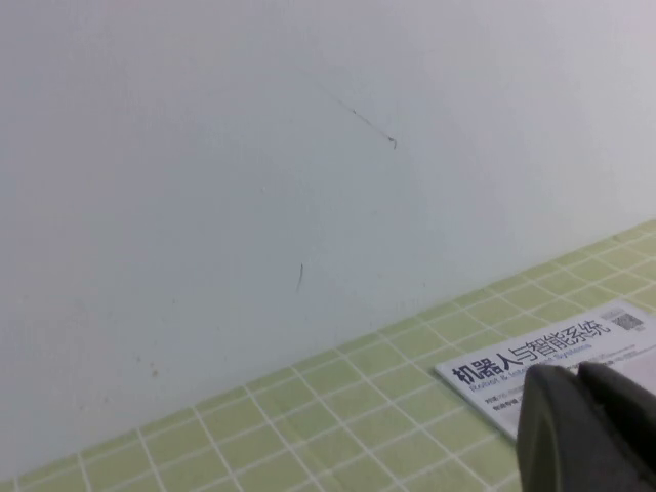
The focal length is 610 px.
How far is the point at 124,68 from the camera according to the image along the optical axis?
1.504 feet

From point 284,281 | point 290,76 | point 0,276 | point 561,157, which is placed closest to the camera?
point 0,276

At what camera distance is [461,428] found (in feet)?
1.604

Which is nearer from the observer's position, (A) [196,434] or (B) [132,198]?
(B) [132,198]

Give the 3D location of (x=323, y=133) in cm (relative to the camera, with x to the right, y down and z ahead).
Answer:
(-0.5, -10.3, 54.8)

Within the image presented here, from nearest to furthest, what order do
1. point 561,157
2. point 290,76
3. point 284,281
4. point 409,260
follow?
point 290,76, point 284,281, point 409,260, point 561,157

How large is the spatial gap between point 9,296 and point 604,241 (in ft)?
2.148

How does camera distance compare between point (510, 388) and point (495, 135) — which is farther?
point (495, 135)

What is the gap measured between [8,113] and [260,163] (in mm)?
192

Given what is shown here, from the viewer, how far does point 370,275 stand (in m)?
0.618

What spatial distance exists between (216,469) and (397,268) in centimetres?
26.5

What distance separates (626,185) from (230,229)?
0.511m

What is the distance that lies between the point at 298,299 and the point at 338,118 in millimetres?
174

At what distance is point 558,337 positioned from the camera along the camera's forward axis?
23.12 inches

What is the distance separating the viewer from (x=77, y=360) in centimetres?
50.1

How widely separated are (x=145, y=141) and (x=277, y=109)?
0.113m

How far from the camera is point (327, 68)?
20.95 inches

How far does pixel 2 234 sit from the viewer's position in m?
0.451

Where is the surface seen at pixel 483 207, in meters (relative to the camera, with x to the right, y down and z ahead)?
(0.165, -0.044, 0.660)

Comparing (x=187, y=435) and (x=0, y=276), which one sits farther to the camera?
(x=187, y=435)

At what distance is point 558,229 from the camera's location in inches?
28.70

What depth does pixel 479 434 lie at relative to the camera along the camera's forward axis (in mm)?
482

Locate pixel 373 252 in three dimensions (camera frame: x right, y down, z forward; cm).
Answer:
(4.4, 0.4, 61.2)
